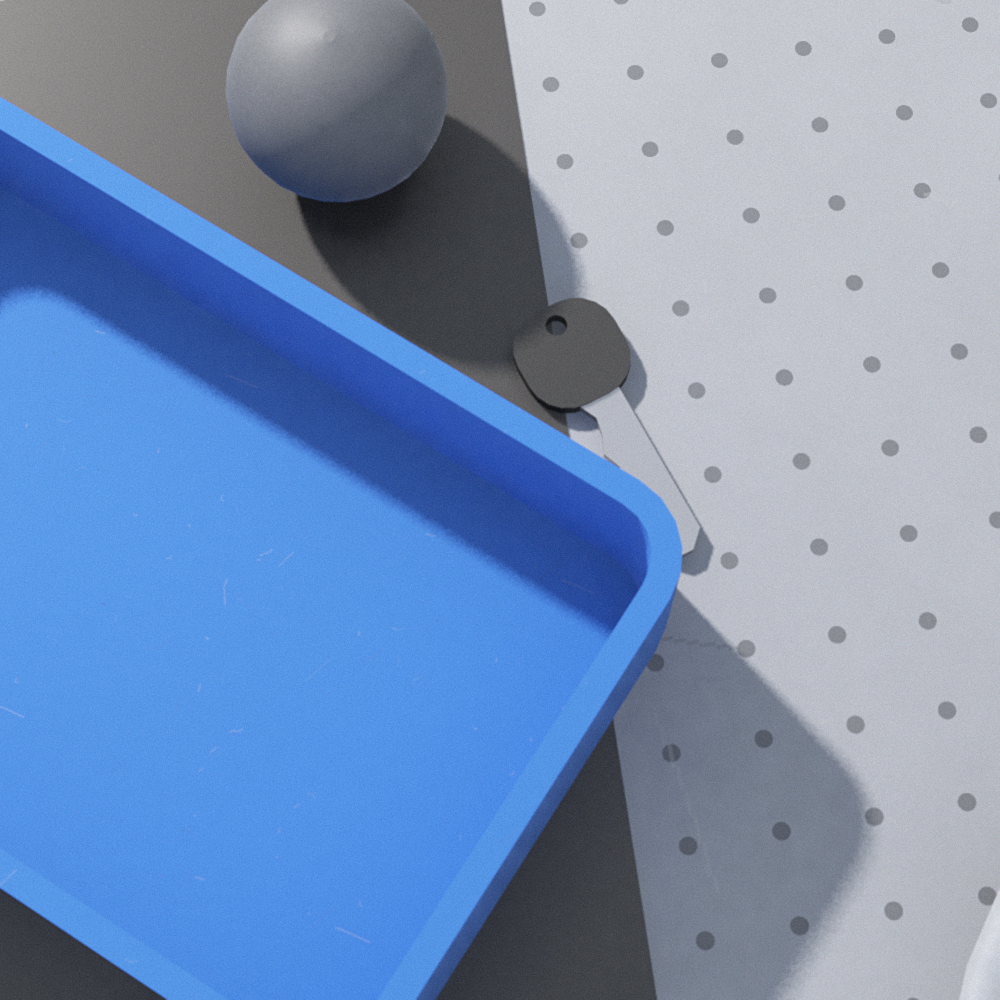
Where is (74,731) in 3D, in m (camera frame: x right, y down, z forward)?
(-0.073, 0.040, 0.395)

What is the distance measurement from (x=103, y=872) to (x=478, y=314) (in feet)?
0.396

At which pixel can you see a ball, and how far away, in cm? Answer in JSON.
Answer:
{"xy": [336, 95], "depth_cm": 39.3}

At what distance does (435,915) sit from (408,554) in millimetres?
75

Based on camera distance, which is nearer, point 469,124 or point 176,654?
point 176,654

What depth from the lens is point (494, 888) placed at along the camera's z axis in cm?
36.9

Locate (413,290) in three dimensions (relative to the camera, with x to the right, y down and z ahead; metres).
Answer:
(-0.016, -0.039, 0.423)

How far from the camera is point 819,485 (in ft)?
1.351

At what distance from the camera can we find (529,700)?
1.302 feet

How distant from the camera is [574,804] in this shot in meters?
0.395

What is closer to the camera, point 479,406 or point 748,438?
point 479,406

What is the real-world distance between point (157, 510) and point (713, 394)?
10.2 cm

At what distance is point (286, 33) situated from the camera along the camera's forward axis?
0.395 metres

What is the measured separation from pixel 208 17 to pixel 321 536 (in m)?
0.107

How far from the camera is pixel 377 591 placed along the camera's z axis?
40.3 centimetres

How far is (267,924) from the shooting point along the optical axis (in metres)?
0.386

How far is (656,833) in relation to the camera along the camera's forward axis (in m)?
0.393
